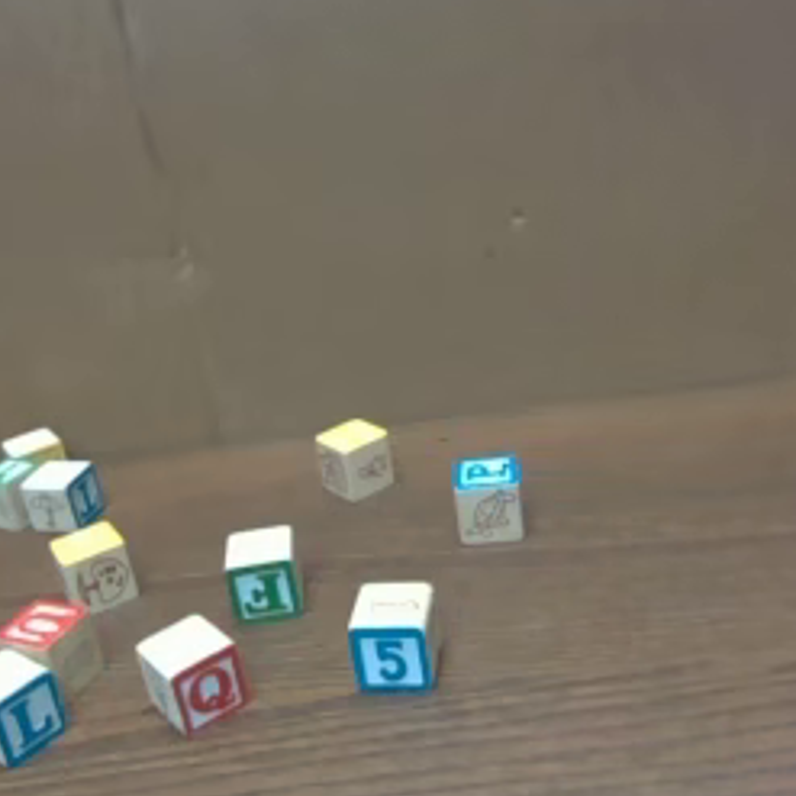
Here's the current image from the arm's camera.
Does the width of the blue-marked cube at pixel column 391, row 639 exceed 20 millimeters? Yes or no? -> yes
